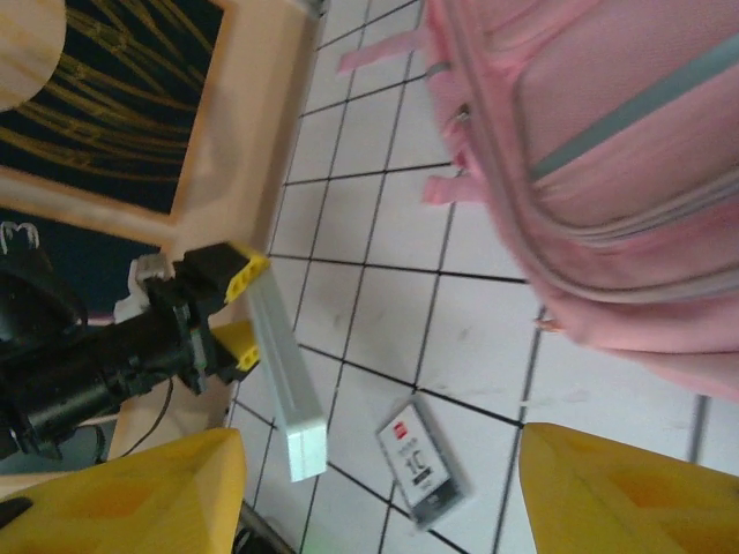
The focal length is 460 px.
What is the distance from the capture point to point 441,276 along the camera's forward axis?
1.285ft

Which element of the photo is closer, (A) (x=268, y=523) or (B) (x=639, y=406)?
(B) (x=639, y=406)

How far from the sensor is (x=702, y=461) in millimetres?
237

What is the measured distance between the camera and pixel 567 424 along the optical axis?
29.0 cm

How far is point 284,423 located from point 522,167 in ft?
0.686

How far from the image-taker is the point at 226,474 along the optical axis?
0.085m

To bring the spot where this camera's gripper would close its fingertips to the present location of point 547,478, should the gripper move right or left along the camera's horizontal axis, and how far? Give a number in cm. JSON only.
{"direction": "right", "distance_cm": 2.9}

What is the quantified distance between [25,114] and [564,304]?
595 millimetres

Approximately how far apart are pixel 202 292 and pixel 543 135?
25.8 centimetres

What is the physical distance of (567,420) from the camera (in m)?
0.291

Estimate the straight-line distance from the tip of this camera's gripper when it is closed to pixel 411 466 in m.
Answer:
0.294

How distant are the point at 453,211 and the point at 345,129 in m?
0.217

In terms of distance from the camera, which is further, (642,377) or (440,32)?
(440,32)

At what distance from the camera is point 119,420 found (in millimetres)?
603

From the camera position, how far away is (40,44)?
20.21 inches

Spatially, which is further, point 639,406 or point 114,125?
point 114,125

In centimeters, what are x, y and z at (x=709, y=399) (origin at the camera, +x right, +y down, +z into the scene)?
(18.1, 6.3, 24.0)

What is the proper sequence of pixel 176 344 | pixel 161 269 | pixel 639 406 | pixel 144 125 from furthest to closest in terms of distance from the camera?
pixel 144 125, pixel 161 269, pixel 176 344, pixel 639 406

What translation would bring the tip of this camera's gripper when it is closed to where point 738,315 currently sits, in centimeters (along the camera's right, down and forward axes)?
(14.9, -2.1, 9.1)

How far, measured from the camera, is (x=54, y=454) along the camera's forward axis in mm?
300

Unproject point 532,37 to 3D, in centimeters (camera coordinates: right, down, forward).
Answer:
(10.7, -15.9, 29.4)

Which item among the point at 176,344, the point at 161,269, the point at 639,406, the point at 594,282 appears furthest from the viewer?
the point at 161,269

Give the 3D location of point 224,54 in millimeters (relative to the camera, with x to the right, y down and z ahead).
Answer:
(-207, -325, 647)

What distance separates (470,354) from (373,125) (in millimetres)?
287

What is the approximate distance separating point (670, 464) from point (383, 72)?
518 mm

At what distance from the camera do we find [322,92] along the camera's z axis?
60.4 centimetres

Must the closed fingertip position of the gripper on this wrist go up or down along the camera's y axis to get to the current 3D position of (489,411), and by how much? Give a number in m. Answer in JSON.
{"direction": "down", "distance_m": 0.060}
